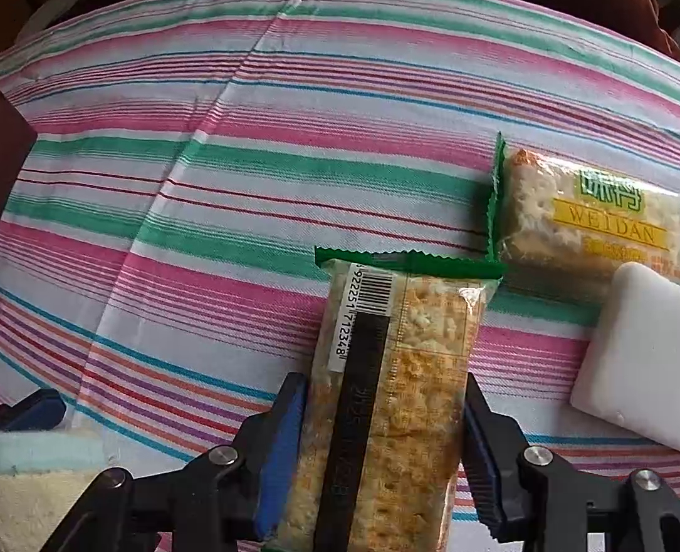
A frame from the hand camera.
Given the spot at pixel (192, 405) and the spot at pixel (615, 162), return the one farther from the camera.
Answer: the spot at pixel (615, 162)
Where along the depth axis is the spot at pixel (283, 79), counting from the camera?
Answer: 210 millimeters
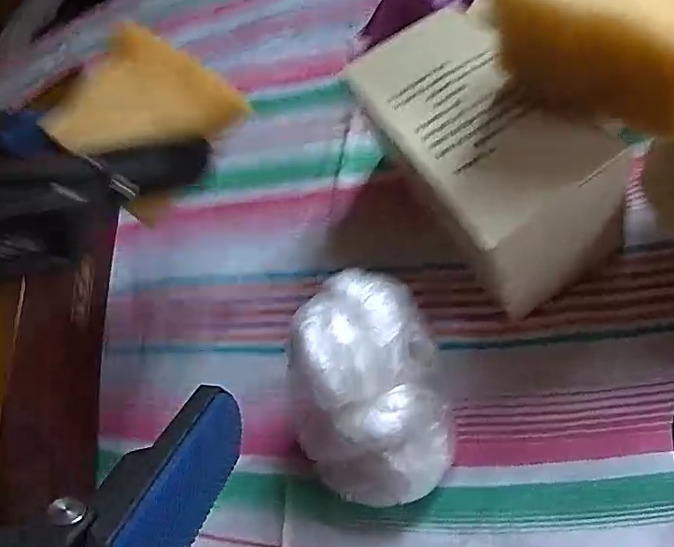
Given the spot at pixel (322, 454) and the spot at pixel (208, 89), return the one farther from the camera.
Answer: the spot at pixel (208, 89)
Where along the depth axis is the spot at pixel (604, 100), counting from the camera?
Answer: 140 millimeters
